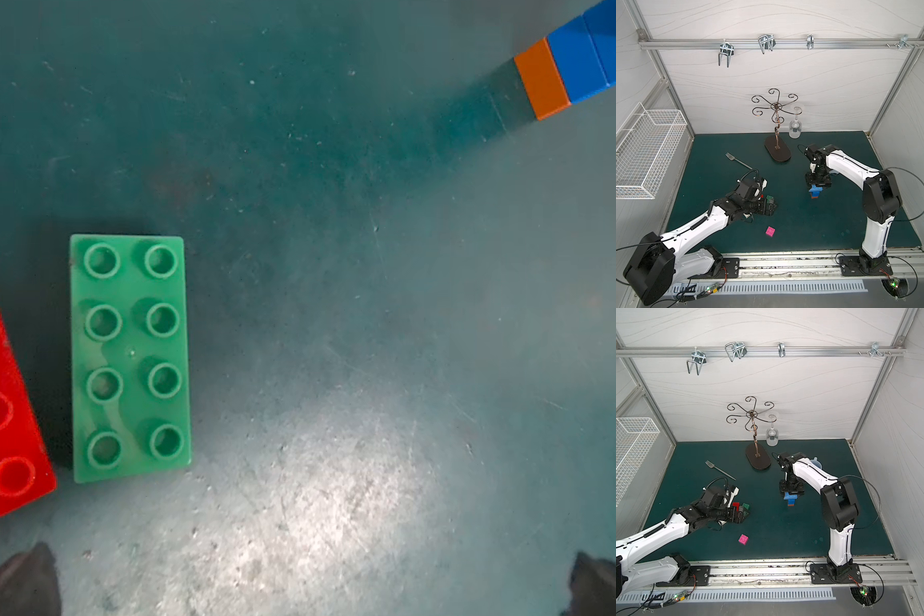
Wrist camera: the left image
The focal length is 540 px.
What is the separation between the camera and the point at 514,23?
254 mm

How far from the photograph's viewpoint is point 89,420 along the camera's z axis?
0.15 metres

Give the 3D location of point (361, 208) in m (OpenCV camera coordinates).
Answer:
(0.021, -0.037, 0.209)

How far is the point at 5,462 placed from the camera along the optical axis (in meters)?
0.13

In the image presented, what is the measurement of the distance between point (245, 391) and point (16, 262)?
79mm

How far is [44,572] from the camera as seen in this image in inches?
3.69

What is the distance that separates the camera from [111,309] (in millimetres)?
147

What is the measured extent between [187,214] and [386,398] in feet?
0.32

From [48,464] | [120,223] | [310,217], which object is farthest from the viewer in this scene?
[310,217]

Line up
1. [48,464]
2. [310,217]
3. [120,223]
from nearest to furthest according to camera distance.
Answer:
[48,464] < [120,223] < [310,217]

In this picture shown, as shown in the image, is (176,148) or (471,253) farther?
(471,253)

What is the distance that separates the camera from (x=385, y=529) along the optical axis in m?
0.20

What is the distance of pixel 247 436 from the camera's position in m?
0.18

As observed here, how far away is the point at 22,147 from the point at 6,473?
0.09 meters

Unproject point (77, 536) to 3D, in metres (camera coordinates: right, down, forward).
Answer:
(-0.067, 0.062, 0.159)

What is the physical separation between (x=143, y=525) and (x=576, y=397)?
0.20 metres

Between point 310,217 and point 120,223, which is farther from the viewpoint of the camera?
point 310,217

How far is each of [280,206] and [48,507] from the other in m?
0.12

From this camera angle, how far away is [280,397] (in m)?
0.19

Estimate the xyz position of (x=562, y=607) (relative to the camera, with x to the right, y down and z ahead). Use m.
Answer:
(0.110, 0.120, 0.235)

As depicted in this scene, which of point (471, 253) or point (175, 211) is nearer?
point (175, 211)

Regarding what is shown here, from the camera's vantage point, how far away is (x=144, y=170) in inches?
6.90

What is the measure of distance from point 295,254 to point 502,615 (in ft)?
0.53
